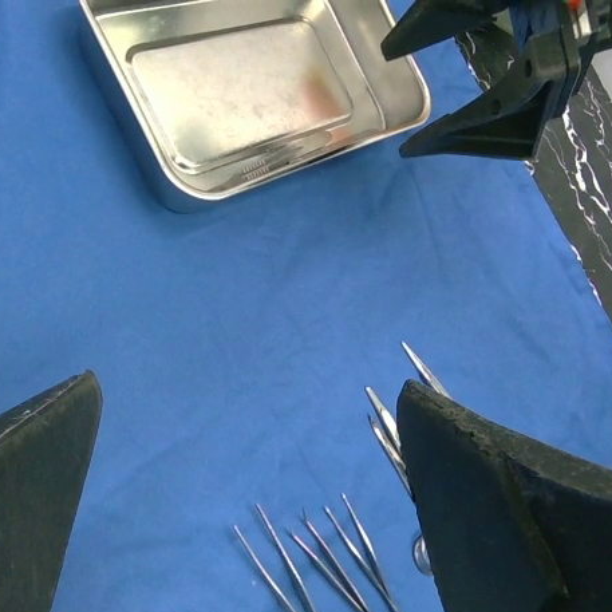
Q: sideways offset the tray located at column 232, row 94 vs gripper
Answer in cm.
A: left by 1.4
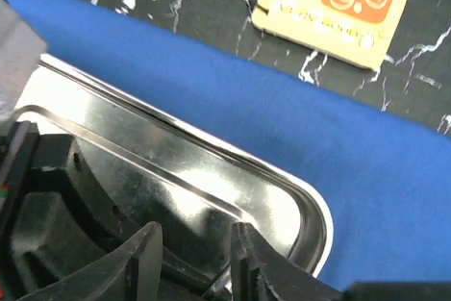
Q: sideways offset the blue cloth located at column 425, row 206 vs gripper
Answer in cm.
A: right by 13.1
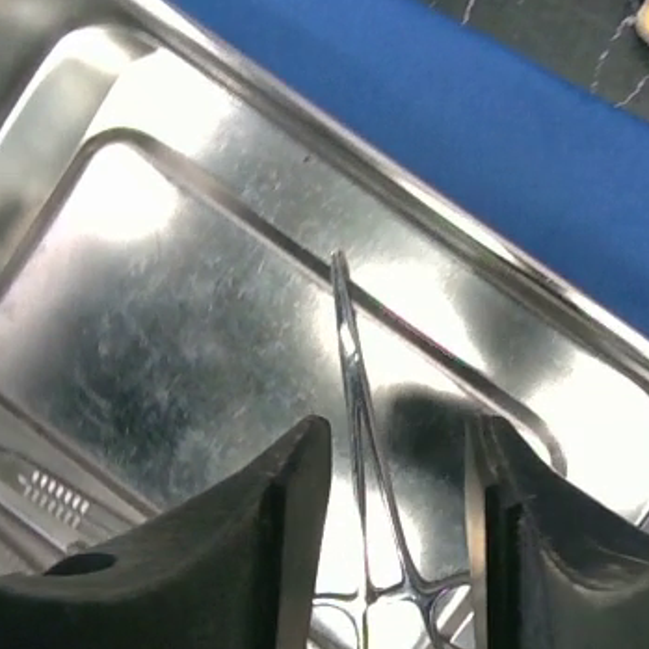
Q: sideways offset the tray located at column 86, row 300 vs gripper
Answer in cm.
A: left by 9.7
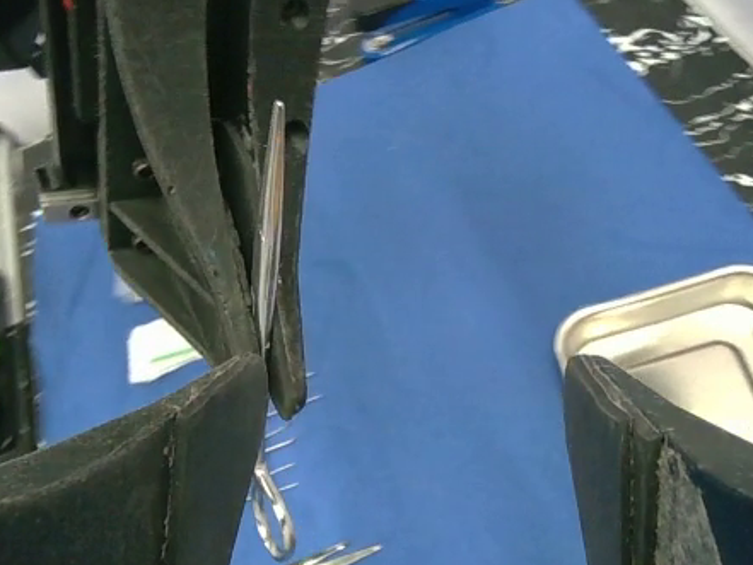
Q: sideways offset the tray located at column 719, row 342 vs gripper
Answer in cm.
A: right by 20.5
